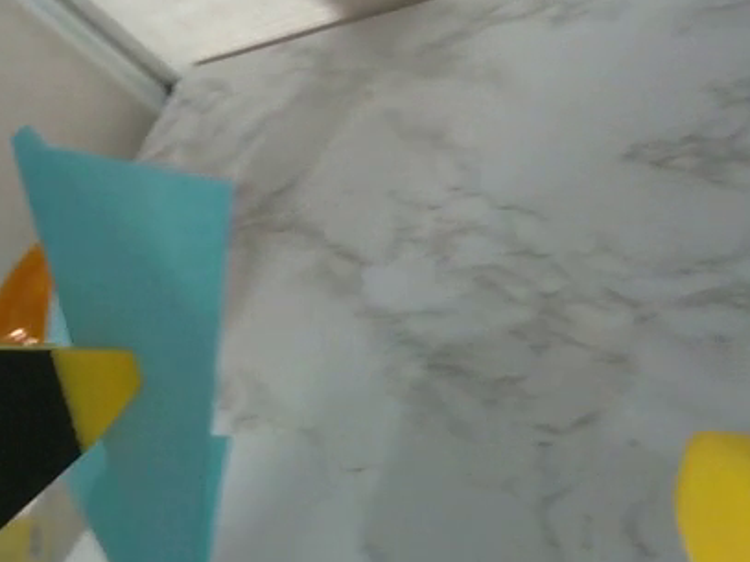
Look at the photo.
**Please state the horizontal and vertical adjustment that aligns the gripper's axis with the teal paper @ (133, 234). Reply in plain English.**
Move 7.5 centimeters left and 6.0 centimeters down.

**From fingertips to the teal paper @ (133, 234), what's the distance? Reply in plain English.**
About 19.7 centimeters from the teal paper.

